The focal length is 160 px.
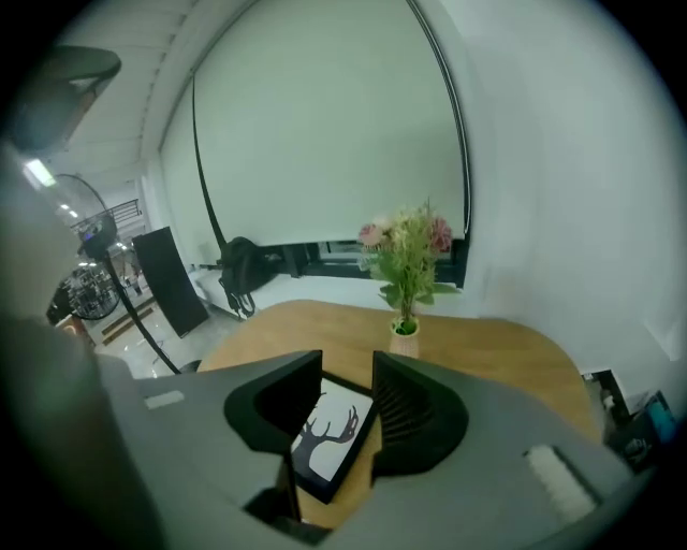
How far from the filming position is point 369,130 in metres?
0.48

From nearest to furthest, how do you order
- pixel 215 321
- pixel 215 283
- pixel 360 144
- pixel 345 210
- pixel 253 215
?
pixel 360 144
pixel 345 210
pixel 253 215
pixel 215 283
pixel 215 321

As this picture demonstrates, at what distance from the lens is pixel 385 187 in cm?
56.0

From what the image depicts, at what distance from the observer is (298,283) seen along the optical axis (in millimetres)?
952

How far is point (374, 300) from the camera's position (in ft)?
2.40

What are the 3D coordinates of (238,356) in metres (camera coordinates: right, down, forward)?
(-0.313, 0.249, 0.394)

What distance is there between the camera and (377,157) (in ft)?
1.71

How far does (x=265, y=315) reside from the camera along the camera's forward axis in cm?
55.3

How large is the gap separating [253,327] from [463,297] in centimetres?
81.3

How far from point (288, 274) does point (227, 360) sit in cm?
75.5

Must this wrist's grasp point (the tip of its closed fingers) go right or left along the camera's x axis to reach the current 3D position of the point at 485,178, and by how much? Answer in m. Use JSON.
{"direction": "right", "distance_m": 0.419}

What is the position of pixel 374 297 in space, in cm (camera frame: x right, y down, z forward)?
(13.6, 12.0, 74.6)

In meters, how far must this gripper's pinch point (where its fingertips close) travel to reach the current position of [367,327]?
0.34

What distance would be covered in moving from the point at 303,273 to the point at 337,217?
481 mm

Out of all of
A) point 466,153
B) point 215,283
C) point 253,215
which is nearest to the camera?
point 466,153

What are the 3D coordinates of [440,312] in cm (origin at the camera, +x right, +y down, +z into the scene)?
(42.3, 18.0, 64.6)

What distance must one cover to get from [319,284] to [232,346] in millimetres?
553

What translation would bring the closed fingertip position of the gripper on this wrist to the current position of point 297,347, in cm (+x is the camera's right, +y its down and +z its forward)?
(-12.0, 15.1, 29.6)

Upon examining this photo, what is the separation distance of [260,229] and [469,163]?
1.11 metres

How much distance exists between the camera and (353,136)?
51.4 cm

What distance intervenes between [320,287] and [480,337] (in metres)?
0.74

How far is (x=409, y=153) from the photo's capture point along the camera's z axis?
0.47m

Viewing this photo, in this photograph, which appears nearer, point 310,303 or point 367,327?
point 367,327

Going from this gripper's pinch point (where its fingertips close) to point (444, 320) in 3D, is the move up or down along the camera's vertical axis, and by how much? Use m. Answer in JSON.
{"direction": "down", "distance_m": 0.081}

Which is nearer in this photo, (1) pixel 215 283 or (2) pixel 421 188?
(2) pixel 421 188

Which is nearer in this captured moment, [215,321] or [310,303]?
[310,303]

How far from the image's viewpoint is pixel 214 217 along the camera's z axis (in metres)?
1.17
